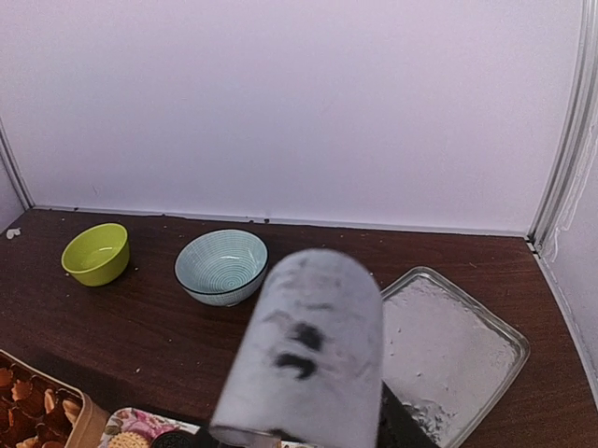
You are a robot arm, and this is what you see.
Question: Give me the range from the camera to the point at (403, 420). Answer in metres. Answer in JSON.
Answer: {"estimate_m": 0.064}

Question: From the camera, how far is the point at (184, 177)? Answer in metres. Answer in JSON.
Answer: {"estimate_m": 0.523}

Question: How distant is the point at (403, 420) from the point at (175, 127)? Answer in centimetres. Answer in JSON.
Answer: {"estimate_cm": 51.0}

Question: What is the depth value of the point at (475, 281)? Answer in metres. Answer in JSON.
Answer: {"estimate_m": 0.381}

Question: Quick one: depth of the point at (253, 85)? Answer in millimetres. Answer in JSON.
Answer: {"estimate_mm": 419}

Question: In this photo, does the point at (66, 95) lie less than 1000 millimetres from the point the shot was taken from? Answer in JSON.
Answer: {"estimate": true}

